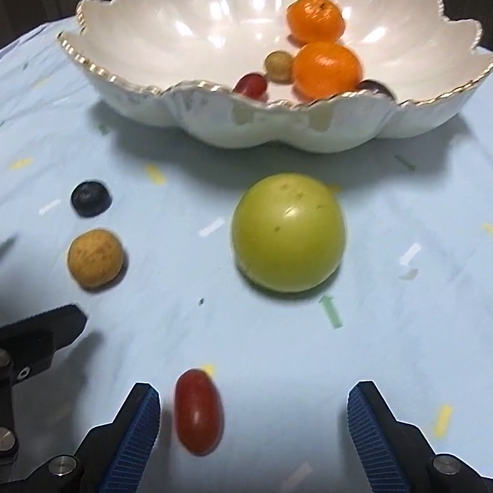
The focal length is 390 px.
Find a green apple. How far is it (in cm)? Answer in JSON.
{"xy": [287, 229], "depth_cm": 13.8}
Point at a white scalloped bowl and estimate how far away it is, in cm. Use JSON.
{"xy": [166, 52], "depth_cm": 26.0}
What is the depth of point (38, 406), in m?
0.139
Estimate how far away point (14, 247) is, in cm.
17.9
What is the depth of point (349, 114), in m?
0.142
